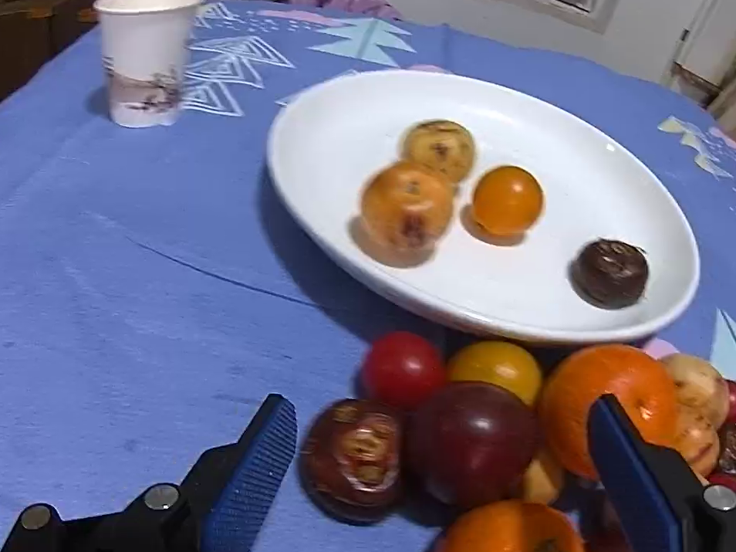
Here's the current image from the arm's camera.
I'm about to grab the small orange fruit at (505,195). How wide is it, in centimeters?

approximately 3.9 cm

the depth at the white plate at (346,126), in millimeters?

approximately 290 mm

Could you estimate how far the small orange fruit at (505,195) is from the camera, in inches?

approximately 9.4 in

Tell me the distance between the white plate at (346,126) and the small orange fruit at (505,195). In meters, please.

approximately 0.120 m

